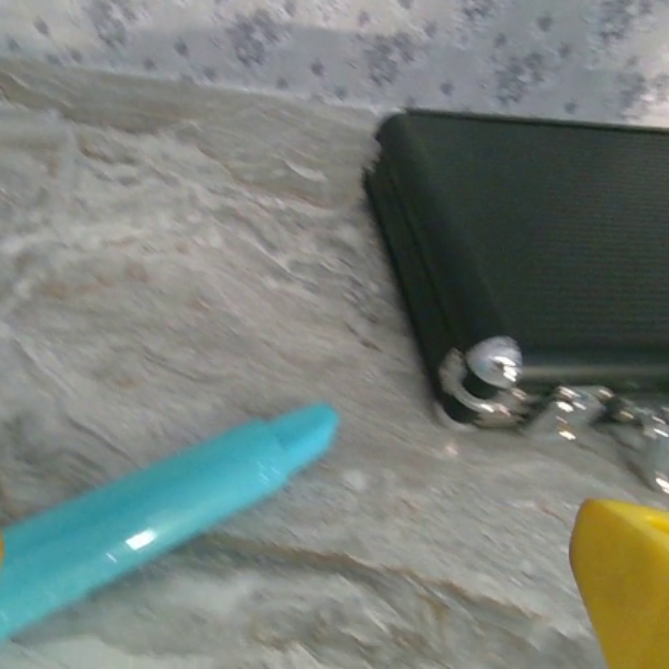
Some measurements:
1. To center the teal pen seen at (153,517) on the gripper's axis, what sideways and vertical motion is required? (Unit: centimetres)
4.7 cm to the left, 8.4 cm down.
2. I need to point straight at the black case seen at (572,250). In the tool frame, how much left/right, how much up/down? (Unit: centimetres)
15.0 cm to the right, 2.1 cm down.
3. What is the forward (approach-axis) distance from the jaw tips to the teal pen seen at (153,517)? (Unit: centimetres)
Approx. 8.9 cm.
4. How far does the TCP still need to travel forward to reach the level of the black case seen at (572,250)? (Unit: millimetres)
Approx. 211 mm.
